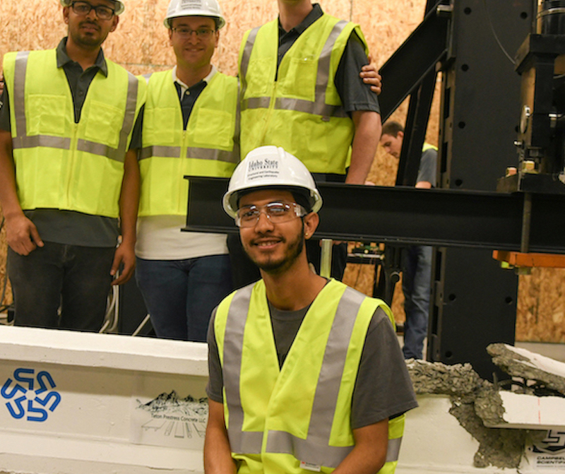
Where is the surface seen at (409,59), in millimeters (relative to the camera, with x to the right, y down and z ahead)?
(586, -818, 3428)

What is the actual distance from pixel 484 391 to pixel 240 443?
0.90 meters

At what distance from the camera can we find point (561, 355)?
7.41 meters

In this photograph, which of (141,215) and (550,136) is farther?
(141,215)

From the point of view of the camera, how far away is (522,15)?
126 inches

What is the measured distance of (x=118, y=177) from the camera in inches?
126

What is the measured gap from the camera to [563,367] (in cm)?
265

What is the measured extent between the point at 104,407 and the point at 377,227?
1142 millimetres

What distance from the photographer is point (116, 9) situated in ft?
10.6

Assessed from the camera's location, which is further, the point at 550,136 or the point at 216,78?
the point at 216,78

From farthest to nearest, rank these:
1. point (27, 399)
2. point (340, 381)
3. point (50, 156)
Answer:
point (50, 156) → point (27, 399) → point (340, 381)

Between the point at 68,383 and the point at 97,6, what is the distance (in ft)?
5.55

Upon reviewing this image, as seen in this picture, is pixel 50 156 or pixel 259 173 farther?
pixel 50 156

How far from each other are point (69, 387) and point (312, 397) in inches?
36.2

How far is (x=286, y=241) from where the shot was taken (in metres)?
2.06

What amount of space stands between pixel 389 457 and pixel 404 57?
201cm

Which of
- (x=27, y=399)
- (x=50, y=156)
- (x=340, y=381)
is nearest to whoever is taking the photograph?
(x=340, y=381)

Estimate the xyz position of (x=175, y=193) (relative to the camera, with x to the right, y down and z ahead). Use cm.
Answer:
(-47, -19, 315)

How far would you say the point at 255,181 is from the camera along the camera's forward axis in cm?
207

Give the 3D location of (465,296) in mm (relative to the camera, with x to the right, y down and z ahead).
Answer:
(795, 262, 3192)

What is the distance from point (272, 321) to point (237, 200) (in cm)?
39

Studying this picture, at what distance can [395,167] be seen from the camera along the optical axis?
847cm

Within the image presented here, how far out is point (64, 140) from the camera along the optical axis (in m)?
3.09
